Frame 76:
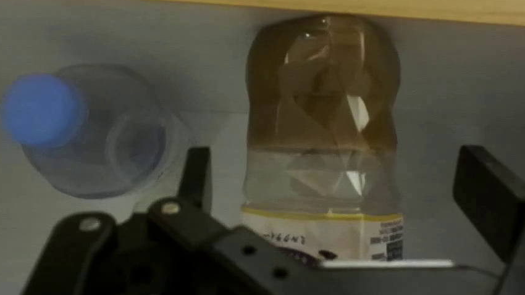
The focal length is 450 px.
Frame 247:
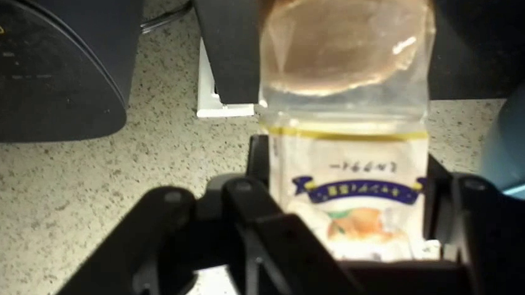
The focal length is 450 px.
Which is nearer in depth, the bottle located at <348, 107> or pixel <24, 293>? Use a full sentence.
The bottle located at <348, 107> and pixel <24, 293> differ in depth, and the closer of them is the bottle located at <348, 107>.
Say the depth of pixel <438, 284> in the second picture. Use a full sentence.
The z-distance from the camera to pixel <438, 284> in the second picture is 9.4 centimetres.
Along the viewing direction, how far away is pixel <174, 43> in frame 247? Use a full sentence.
The scene depth at pixel <174, 43> in frame 247 is 58.7 centimetres.
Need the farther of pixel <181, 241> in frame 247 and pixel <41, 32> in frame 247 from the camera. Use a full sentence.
Given pixel <181, 241> in frame 247 and pixel <41, 32> in frame 247, the farther one from the lens is pixel <41, 32> in frame 247.
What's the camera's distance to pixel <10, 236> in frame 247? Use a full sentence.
From where the picture was taken, pixel <10, 236> in frame 247 is about 51.6 centimetres away.
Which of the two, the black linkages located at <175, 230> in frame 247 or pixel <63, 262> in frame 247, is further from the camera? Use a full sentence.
Of the pair the black linkages located at <175, 230> in frame 247 and pixel <63, 262> in frame 247, the one farther out is pixel <63, 262> in frame 247.
